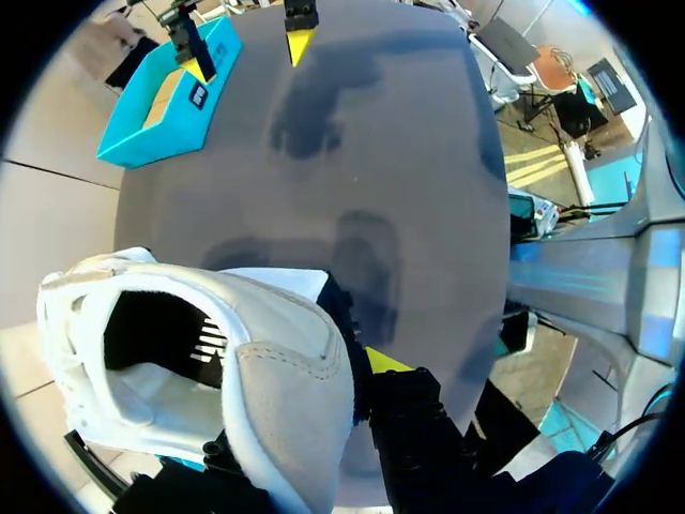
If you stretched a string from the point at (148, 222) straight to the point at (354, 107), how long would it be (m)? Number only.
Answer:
0.52
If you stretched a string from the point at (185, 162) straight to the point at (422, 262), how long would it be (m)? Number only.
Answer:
0.53
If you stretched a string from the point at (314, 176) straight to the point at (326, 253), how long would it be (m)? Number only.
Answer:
0.14
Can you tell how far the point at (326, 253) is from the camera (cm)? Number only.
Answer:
37
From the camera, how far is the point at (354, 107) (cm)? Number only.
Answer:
36
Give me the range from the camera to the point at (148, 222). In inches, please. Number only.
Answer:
15
